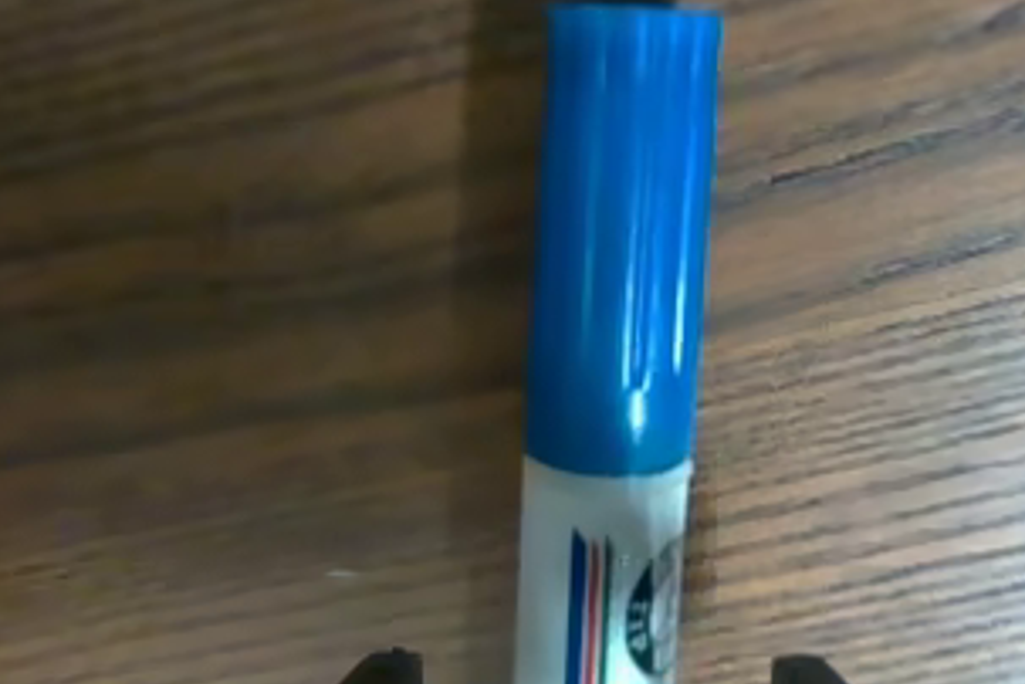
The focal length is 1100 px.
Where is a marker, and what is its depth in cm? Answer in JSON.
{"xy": [634, 52], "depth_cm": 8.6}
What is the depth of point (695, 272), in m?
0.093
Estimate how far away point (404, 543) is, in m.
0.112
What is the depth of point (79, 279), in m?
0.108
